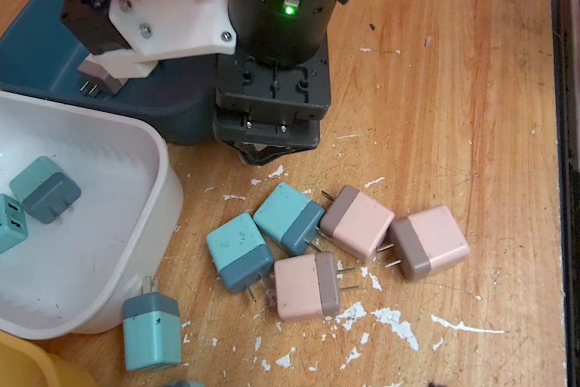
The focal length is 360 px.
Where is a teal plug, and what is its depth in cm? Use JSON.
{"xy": [152, 339], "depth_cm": 24.1}
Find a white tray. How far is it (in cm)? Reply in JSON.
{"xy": [56, 286], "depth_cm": 30.6}
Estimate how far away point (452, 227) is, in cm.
26.1
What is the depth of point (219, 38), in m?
0.193
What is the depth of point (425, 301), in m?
0.268
